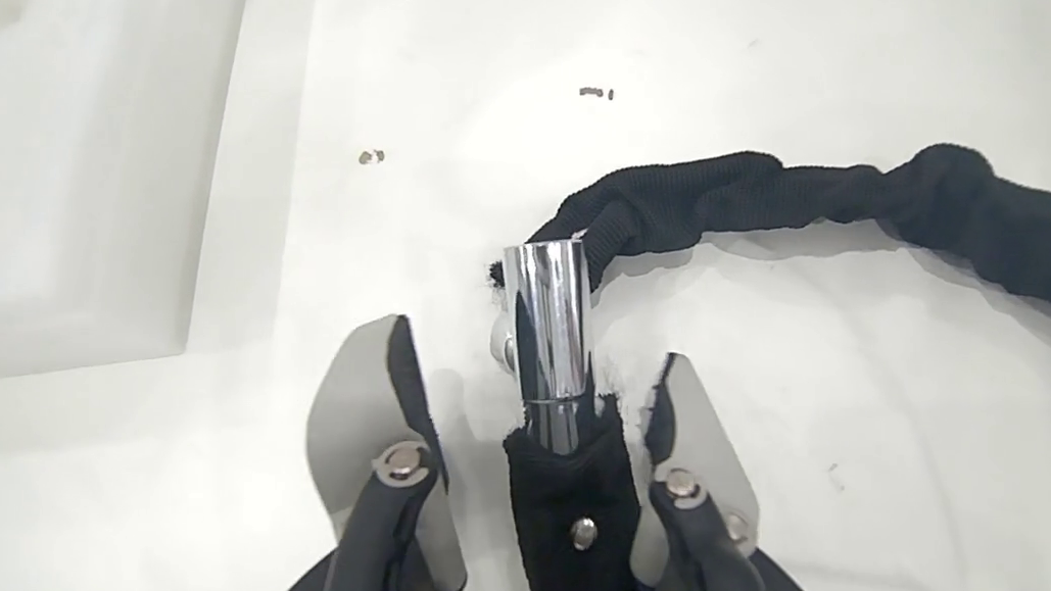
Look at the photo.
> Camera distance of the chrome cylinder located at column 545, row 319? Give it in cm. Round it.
Approx. 11 centimeters.
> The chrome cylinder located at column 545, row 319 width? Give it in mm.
Approx. 16 millimeters.
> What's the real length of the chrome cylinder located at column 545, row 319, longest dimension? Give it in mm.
Approx. 48 millimeters.
